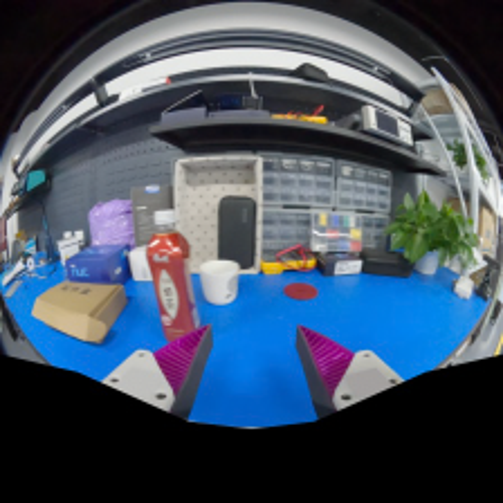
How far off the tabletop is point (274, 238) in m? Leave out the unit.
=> 0.091
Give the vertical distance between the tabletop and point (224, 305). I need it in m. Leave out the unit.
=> 0.000
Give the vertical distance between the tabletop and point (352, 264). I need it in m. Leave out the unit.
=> 0.039
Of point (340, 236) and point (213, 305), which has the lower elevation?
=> point (213, 305)
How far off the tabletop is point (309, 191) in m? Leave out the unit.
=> 0.259
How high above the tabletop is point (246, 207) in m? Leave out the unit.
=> 0.206
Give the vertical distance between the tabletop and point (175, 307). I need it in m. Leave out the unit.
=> 0.083
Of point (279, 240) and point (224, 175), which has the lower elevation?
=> point (279, 240)
